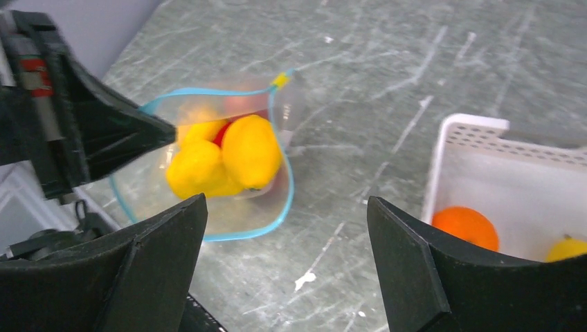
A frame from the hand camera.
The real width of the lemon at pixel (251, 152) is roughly 6.3 centimeters.
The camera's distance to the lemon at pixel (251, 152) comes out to 31.9 centimeters.
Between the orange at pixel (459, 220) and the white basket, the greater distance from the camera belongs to the white basket.
